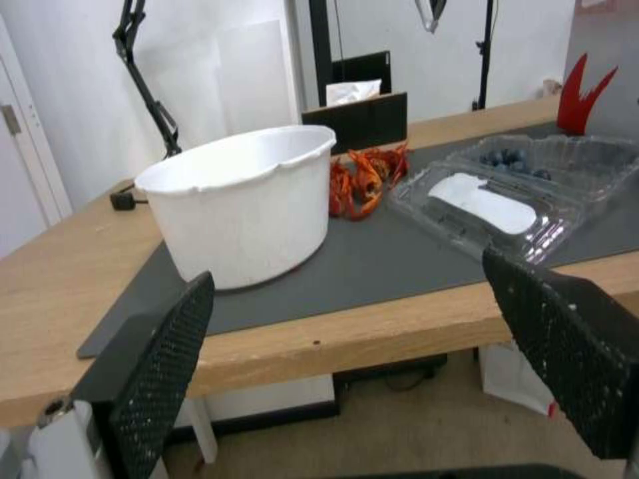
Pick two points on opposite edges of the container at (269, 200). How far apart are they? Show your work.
Physical span ~ 17.7 cm
Edges: (163, 236), (328, 181)
Apparent span = sqrt((328 - 163)**2 + (236 - 181)**2) = 174 px
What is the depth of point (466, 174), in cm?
40.8
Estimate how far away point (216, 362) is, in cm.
25.7
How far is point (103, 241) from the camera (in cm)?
53.0
